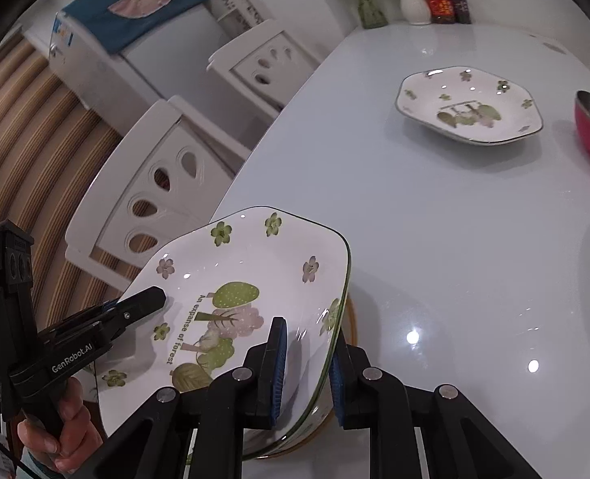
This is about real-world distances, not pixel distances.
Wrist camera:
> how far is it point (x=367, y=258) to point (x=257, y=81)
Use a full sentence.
From point (x=367, y=258) to point (x=257, y=81) it is 53.0 centimetres.
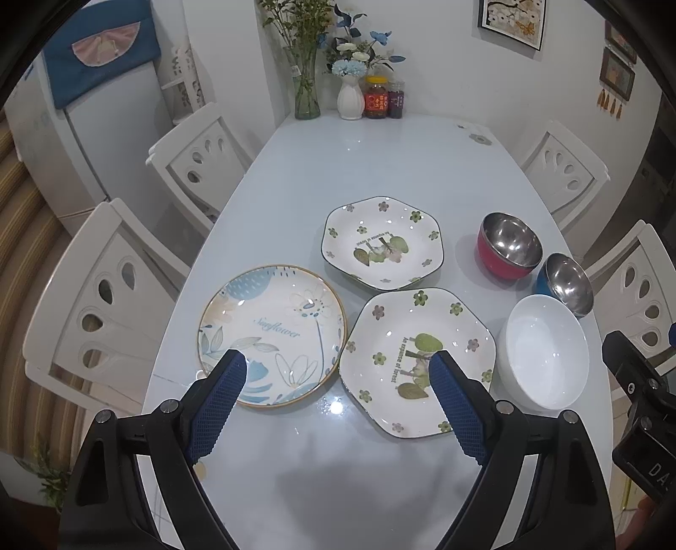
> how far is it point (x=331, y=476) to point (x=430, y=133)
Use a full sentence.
From point (x=331, y=476) to point (x=430, y=133) it is 85.1 centimetres.
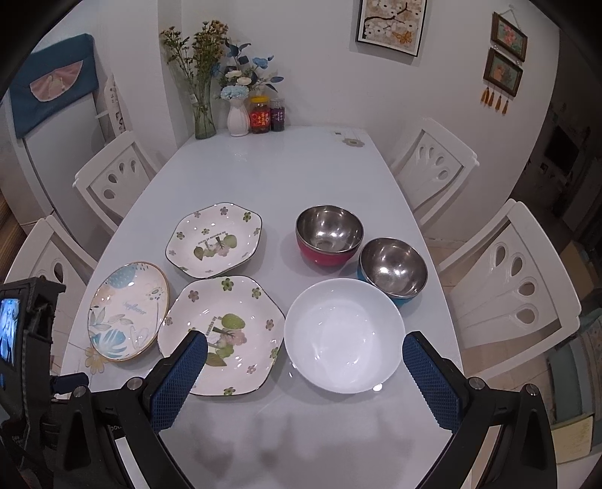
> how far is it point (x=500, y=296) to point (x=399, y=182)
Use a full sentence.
From point (x=500, y=296) to point (x=399, y=182) it is 60.2 centimetres.
